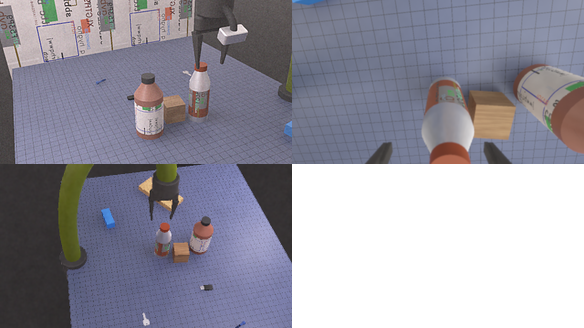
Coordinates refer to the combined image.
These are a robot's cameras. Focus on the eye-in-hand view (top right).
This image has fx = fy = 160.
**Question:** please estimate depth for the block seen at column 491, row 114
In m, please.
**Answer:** 0.209 m

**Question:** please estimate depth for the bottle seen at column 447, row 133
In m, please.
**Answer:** 0.129 m

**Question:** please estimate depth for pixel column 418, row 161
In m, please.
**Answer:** 0.298 m

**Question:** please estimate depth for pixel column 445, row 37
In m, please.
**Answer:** 0.228 m

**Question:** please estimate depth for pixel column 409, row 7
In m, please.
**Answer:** 0.217 m

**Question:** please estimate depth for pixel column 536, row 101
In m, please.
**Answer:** 0.189 m

